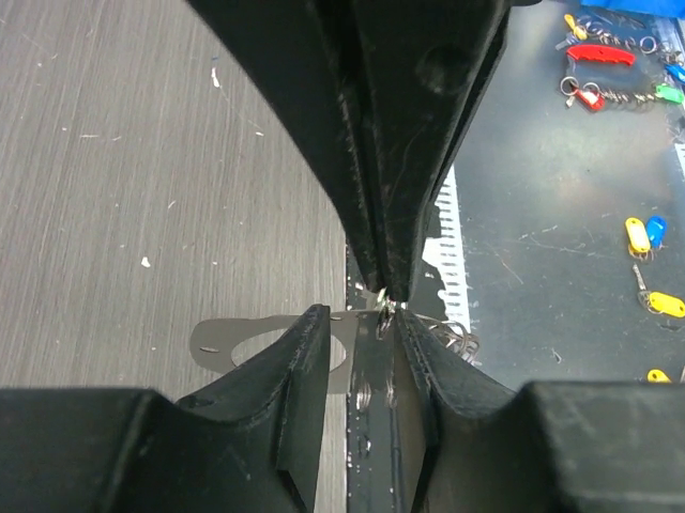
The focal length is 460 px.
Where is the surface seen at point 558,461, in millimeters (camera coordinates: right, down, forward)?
(15, 14, 31)

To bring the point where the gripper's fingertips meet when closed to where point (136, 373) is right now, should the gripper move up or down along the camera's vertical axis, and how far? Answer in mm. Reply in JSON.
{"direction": "down", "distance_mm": 83}

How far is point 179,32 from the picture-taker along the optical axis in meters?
0.558

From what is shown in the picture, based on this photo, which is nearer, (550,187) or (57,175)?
(57,175)

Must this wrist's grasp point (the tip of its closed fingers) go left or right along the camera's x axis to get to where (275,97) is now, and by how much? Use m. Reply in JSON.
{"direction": "left", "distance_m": 0.017}

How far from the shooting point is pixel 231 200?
484 mm

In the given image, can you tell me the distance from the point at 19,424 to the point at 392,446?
16.44 inches

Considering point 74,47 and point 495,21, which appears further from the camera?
point 74,47

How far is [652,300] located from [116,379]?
1.852ft

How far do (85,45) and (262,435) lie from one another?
0.603m

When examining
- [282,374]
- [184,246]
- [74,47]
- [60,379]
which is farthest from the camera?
[74,47]

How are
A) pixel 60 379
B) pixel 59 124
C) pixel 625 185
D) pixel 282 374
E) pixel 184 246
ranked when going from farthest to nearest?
1. pixel 625 185
2. pixel 59 124
3. pixel 184 246
4. pixel 60 379
5. pixel 282 374

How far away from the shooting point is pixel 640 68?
2.187 ft

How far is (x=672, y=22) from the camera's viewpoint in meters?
0.724

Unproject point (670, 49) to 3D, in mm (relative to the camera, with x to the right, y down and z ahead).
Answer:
(517, -326, 695)

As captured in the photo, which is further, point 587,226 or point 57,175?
point 587,226

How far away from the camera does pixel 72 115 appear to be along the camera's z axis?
0.493m

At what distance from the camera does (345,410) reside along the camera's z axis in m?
0.421

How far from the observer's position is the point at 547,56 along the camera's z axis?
0.648 m

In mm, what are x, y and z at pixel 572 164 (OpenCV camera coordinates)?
(295, -119, 575)

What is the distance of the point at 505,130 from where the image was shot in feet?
1.901

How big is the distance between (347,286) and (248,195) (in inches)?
5.56

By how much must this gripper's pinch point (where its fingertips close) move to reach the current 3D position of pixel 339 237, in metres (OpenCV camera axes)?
(-0.008, -0.038, 0.338)

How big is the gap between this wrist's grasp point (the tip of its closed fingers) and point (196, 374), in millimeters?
308

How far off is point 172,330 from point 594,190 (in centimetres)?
51.4

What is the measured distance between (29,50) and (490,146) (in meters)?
0.532

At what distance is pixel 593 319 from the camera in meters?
0.494
